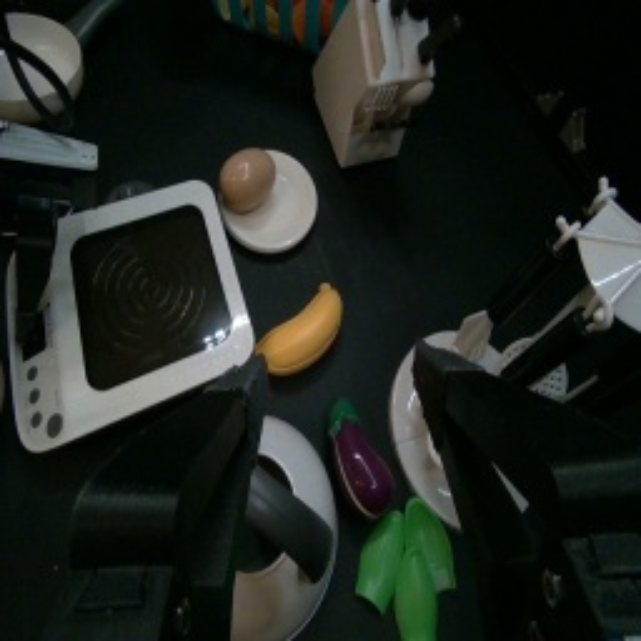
Input: open gripper how much for the eggplant at (369, 484)?
Output: 3.3 cm
Input: Depth estimate for the eggplant at (369, 484), please.
Output: 31.3 cm
Input: Tell which is farther away: the banana or the white plate at (289, 214).
Output: The white plate
Input: How much is the distance from the eggplant at (369, 484) to the banana at (291, 346)?
Output: 11.4 cm
